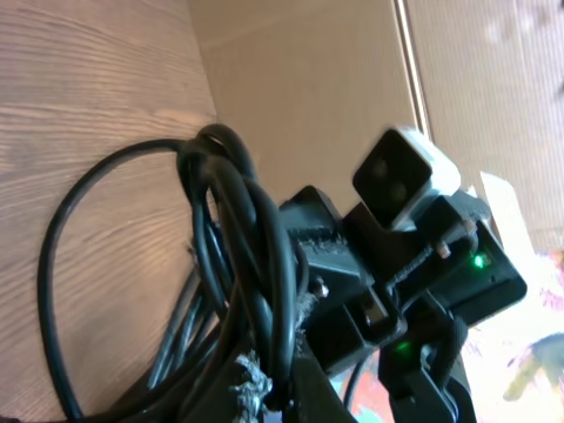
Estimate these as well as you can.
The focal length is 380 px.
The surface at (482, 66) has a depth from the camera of 71.2 cm.
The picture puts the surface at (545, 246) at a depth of 75.0 cm.
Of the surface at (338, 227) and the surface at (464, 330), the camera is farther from the surface at (464, 330).
